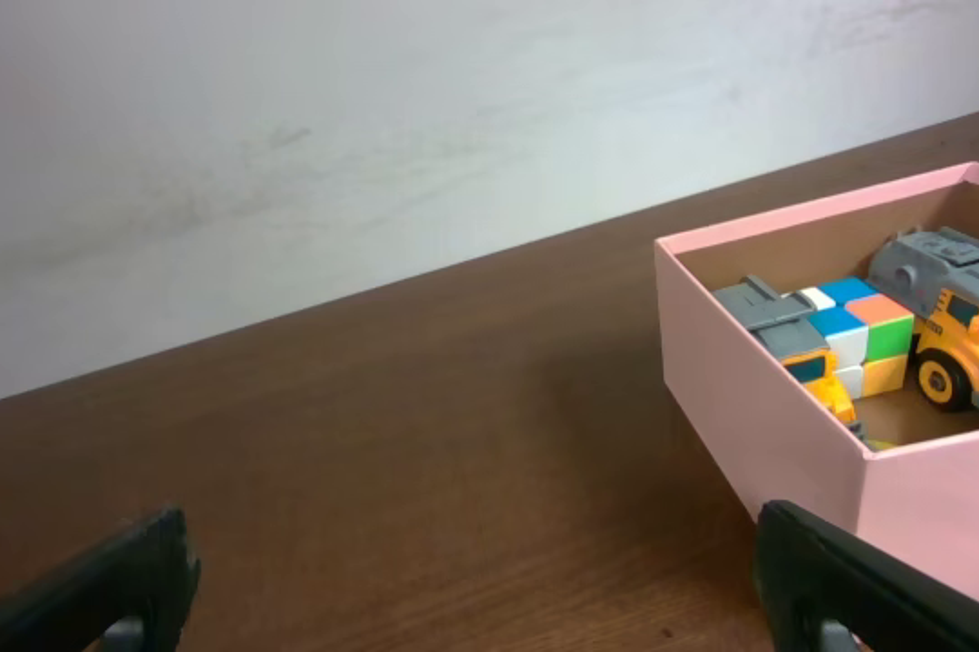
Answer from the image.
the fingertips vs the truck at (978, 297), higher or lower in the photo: Lower.
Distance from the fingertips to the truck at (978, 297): 314mm.
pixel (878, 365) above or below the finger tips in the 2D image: Above.
